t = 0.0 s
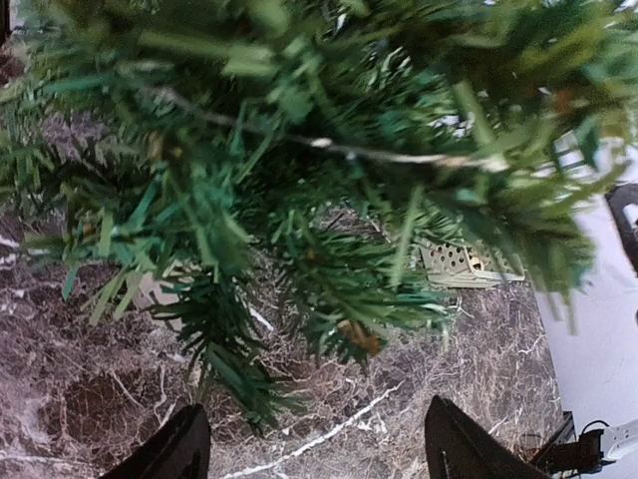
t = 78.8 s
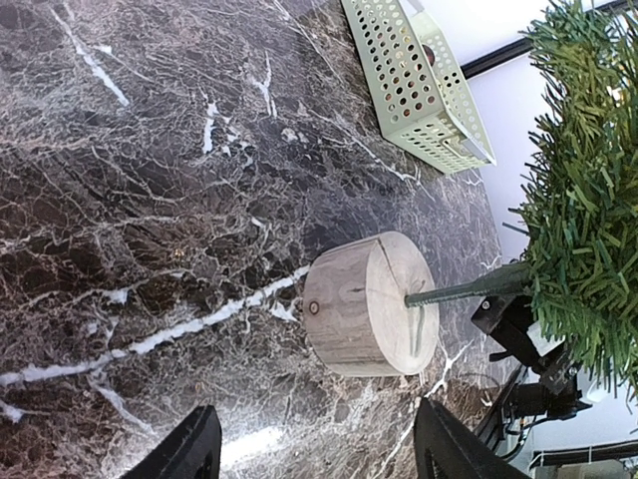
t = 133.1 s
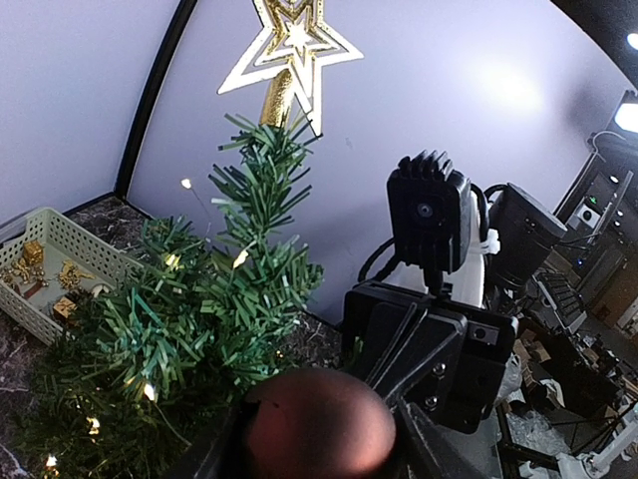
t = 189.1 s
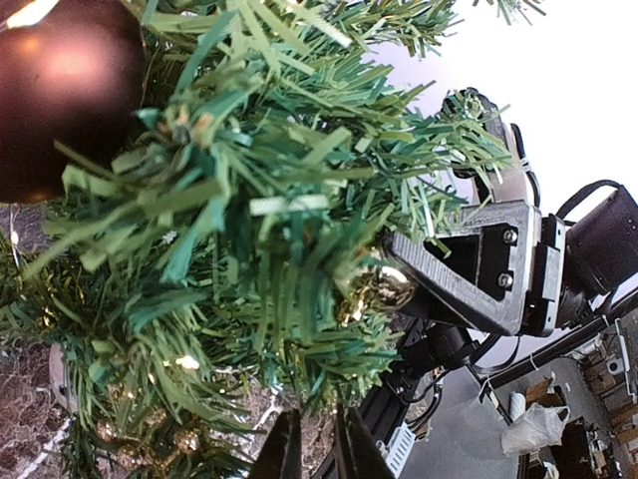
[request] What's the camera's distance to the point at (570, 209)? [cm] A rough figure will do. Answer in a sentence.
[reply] I'd say 19cm.
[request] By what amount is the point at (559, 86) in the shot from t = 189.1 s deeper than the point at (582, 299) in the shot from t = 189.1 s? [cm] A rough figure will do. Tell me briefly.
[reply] By about 31cm.
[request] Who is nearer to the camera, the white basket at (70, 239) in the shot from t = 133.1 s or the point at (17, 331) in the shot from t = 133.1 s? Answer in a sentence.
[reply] The point at (17, 331) in the shot from t = 133.1 s is the nearer one.
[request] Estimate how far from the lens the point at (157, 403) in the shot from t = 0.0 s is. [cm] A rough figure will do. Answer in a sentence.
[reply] The camera is 24cm from the point at (157, 403) in the shot from t = 0.0 s.
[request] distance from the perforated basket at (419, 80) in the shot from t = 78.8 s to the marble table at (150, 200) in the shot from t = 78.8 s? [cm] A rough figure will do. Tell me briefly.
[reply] Approximately 29cm.
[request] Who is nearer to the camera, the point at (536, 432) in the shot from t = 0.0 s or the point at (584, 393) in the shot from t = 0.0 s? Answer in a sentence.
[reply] The point at (536, 432) in the shot from t = 0.0 s is the nearer one.
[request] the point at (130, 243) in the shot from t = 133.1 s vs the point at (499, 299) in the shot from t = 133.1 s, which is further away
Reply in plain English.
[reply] Looks like the point at (130, 243) in the shot from t = 133.1 s.
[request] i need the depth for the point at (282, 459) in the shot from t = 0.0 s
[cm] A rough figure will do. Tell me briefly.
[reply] Estimated at 27cm.
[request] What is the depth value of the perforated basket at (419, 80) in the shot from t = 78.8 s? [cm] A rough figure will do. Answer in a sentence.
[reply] The camera is 32cm from the perforated basket at (419, 80) in the shot from t = 78.8 s.
